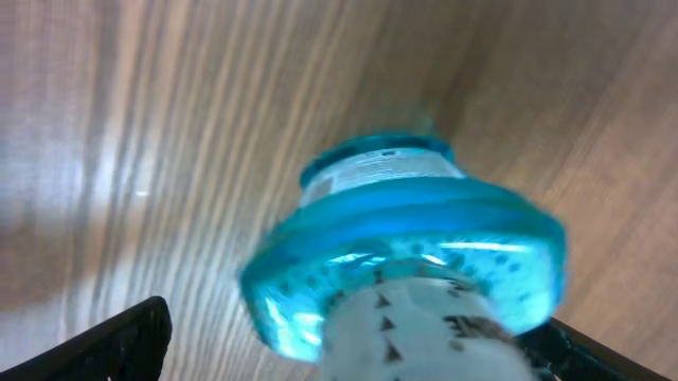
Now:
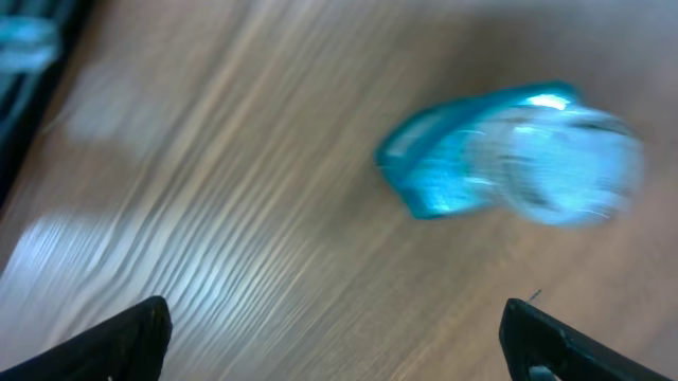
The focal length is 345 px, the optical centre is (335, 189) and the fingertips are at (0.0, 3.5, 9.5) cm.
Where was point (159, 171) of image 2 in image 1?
[88, 242]
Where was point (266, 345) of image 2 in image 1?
out of view
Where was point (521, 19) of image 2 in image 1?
out of view
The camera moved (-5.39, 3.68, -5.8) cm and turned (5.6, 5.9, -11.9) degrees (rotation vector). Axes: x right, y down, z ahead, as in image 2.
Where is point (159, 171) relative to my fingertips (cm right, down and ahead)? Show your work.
In image 1: (88, 242)
Lens distortion: small
With the camera's turn undone = (88, 242) rotated by (-5.6, -5.9, 11.9) degrees = (16, 221)
Shift in x = 16 - 159 = -143 px
Pixels from centre = 16 - 335 = -319 px
Depth = (focal length × move right - pixels from centre × move ahead) / shift = (345 × (-5.39) - (-319) × (-5.8)) / (-143) = (-1859.55 - 1850.2) / (-143) = -3709.75 / (-143) = 25.9 cm
Right of the camera = (x - centre x) × depth / focal length = (159 - 335) × 25.9 / 345 = -13.2 cm
Down from the camera = (y - centre y) × depth / focal length = (171 - 189) × 25.9 / 345 = -1.4 cm
Offset = (right, down, depth) - fingertips = (-13.2, -1.4, 25.9) - (0.0, 3.5, 9.5) = (-13.2, -4.9, 16.4) cm
If I closed now, would that point be between the fingertips? no
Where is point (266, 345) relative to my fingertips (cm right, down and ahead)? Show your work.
In image 1: out of view, so can't triangulate
Depth by eye ≈ 29.6 cm
Right of the camera = (x - centre x) × depth / focal length = (266 - 335) × 29.6 / 345 = -5.9 cm
Down from the camera = (y - centre y) × depth / focal length = (345 - 189) × 29.6 / 345 = 13.4 cm
Offset = (right, down, depth) - fingertips = (-5.9, 13.4, 29.6) - (0.0, 3.5, 9.5) = (-5.9, 9.9, 20.1) cm
If I closed now, would that point be between the fingertips? no
